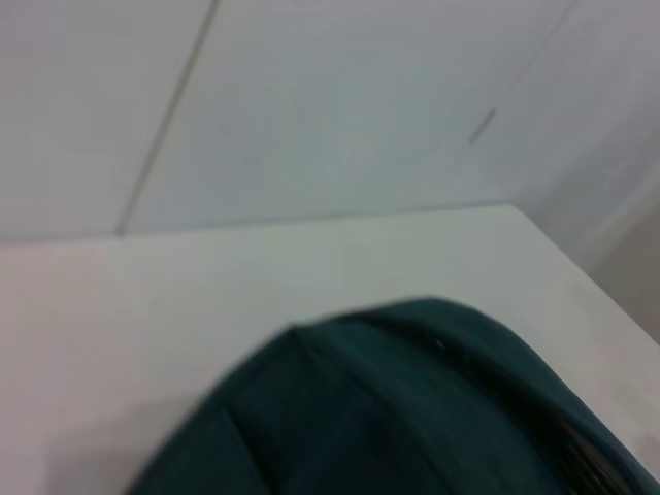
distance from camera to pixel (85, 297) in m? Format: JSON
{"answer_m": 0.416}
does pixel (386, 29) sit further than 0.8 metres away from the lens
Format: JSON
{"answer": false}
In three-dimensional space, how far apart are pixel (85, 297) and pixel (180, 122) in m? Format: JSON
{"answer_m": 0.132}
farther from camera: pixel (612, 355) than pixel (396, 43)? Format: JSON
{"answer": true}
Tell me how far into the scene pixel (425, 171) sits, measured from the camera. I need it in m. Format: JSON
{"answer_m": 0.669}
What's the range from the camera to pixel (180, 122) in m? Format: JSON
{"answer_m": 0.415}
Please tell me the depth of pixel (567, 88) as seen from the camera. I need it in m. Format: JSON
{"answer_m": 0.705}
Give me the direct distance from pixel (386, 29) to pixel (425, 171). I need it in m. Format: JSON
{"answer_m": 0.233}
